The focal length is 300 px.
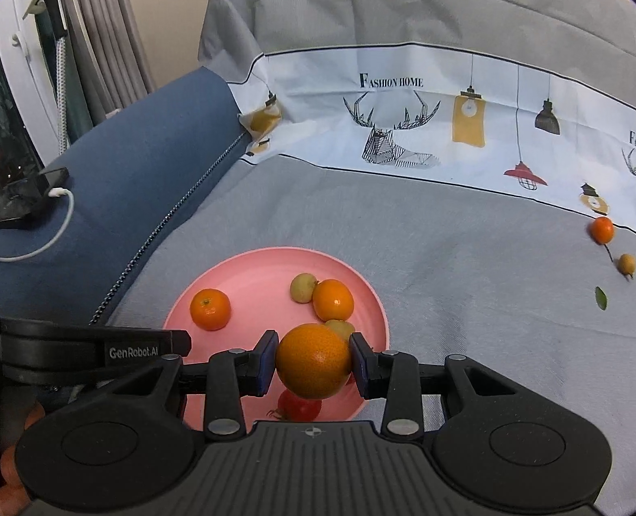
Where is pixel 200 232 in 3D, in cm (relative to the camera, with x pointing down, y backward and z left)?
(-3.2, -35.6, 14.4)

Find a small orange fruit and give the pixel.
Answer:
(602, 229)

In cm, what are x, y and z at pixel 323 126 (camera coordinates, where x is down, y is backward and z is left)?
(-25.0, -54.4, -1.2)

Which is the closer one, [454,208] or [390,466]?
[390,466]

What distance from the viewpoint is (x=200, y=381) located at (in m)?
0.085

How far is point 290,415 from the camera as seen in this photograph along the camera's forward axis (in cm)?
19.8

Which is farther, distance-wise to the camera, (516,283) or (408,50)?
(408,50)

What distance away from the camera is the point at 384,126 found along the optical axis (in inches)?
20.09

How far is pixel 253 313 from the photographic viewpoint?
0.284 m

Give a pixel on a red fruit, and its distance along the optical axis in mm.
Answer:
(300, 406), 200 mm

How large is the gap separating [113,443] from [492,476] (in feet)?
0.238

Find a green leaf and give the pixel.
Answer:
[600, 299]

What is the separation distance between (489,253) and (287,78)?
0.469 metres

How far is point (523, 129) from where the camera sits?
1.433ft

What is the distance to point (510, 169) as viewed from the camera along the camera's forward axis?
0.416 metres

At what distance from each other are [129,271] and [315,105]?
1.487 feet

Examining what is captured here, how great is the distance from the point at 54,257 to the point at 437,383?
0.308 meters

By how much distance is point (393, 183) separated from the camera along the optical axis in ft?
1.375

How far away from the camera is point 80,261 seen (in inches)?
9.23

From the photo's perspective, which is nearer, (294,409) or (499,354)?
(294,409)
